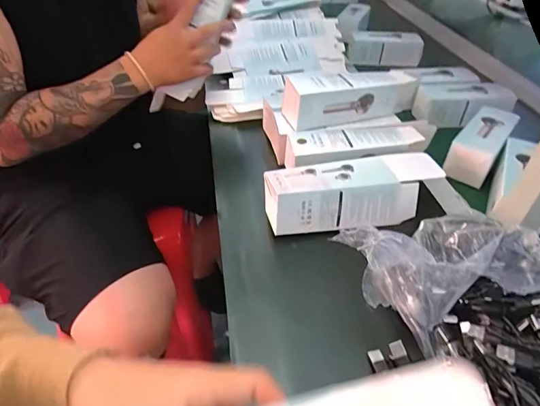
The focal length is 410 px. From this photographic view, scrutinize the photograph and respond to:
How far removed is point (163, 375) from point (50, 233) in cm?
53.4

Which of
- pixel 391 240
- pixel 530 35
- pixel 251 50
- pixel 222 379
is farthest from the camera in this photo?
pixel 530 35

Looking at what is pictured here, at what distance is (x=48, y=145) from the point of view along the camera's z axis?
25.06 inches

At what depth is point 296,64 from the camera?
873 mm

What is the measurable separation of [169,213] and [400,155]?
548 mm

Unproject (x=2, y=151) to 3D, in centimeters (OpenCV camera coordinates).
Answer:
(-40.4, -7.7, 61.6)

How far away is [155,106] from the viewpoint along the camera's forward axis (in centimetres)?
75.0

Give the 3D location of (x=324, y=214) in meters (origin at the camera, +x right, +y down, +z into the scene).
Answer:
(0.066, 0.015, 0.501)

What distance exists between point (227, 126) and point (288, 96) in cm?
17.1

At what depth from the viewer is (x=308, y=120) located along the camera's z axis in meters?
0.584

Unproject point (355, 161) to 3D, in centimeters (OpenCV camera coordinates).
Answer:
(11.3, -5.4, 54.0)

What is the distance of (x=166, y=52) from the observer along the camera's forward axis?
2.120ft

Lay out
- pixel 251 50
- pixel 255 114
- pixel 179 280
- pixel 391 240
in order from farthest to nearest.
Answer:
pixel 179 280 → pixel 251 50 → pixel 255 114 → pixel 391 240

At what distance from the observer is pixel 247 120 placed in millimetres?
736

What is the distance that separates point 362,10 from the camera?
44.41 inches

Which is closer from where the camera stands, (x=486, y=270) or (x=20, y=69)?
(x=486, y=270)

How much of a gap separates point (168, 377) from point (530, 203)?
0.387m

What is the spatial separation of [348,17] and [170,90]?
2.121ft

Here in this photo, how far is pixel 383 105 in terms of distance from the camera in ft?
2.014

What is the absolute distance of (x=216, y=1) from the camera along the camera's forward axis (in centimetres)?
65.8

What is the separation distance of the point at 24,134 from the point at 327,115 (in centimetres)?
44.5

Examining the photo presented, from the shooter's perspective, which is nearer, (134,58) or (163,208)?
(134,58)

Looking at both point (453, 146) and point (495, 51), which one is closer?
point (453, 146)
